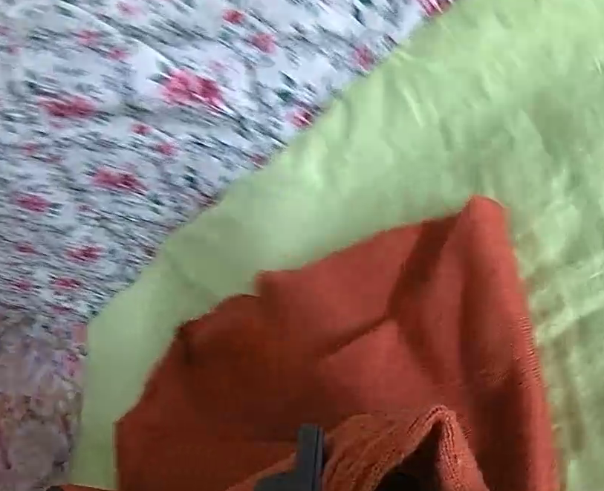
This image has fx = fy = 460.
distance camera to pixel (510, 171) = 0.175 meters
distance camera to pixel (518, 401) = 0.129 meters
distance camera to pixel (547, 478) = 0.111 meters
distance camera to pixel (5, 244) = 0.523 meters
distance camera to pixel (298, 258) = 0.296 meters
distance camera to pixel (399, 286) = 0.201 meters
